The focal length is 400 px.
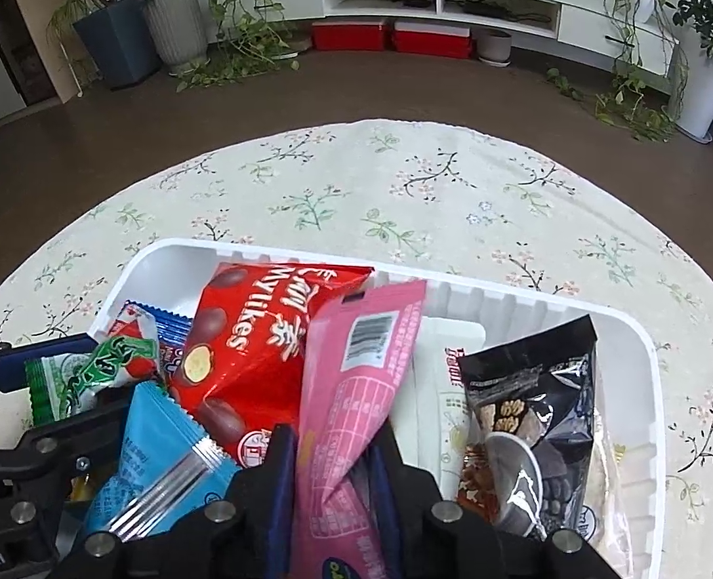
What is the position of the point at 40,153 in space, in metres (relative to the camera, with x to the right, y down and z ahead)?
(-1.619, -0.777, 1.544)

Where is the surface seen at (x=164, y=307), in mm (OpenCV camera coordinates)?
(-109, 8, 210)

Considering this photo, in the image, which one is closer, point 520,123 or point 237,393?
point 237,393

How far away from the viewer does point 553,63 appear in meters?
1.54

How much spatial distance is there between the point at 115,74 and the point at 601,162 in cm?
235.6

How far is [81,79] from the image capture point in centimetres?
194.2

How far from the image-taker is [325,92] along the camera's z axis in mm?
1402

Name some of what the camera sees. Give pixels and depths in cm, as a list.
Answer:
- white tray (637,404): 14.6 cm
- pink packet (354,404): 10.9 cm

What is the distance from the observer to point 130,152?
132.4 centimetres

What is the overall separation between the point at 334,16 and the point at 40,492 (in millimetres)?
2021

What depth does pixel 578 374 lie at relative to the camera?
0.11 metres

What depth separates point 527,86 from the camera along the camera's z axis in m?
1.41

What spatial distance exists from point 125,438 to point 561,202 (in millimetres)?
285

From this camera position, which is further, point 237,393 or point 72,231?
point 72,231

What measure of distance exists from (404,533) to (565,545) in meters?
0.03

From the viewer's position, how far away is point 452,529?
6.6 cm

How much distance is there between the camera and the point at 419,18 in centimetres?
148.6

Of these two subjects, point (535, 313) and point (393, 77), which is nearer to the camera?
point (535, 313)
